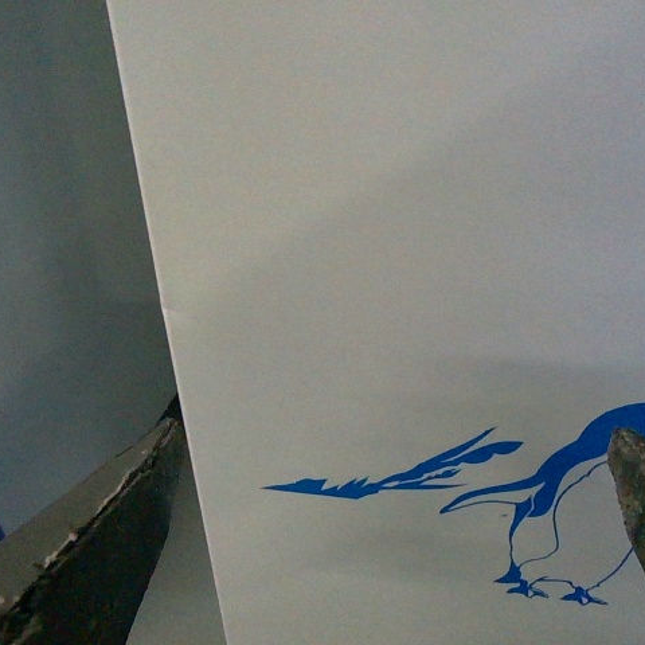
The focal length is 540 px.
Query: Find the distance between the blue penguin drawing at [534, 496] and the camera.
Result: 21.8 centimetres
Query: Which way must you shift to be aligned with the blue penguin drawing at [534, 496]: left or right?
Result: right
